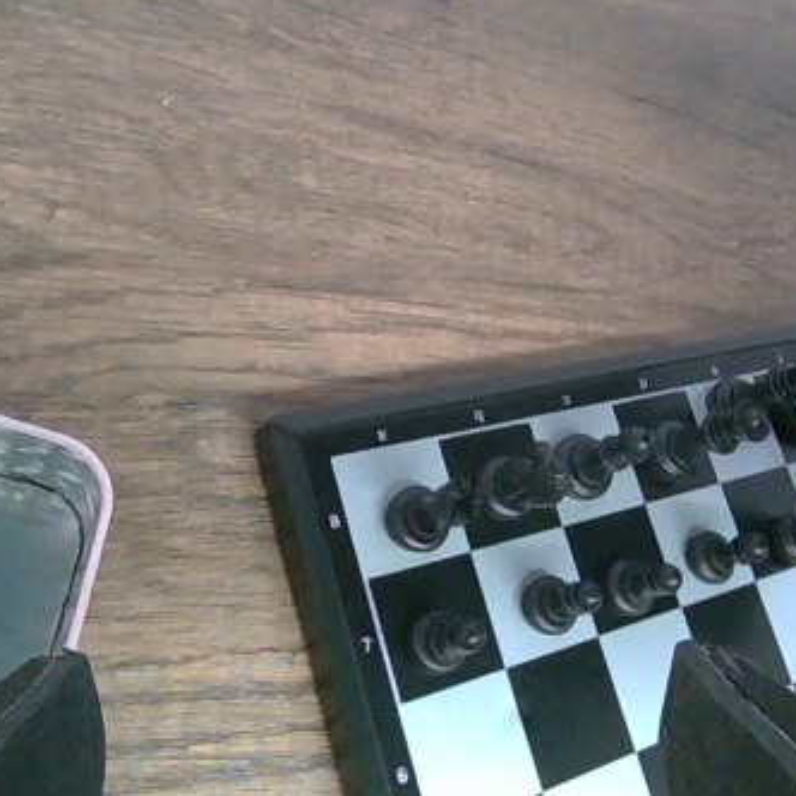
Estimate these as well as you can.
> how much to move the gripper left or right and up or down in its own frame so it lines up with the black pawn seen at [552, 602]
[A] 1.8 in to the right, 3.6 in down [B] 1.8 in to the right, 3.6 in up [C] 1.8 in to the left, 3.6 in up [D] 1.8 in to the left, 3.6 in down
[A] 1.8 in to the right, 3.6 in down
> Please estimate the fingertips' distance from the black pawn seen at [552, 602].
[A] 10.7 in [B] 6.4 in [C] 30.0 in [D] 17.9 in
[B] 6.4 in
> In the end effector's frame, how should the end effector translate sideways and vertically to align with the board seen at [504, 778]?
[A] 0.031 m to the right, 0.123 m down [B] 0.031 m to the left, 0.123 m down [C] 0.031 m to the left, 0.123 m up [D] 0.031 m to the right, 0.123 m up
[A] 0.031 m to the right, 0.123 m down
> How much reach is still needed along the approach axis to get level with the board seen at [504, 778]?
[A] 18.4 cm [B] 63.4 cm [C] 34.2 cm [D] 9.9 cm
[D] 9.9 cm
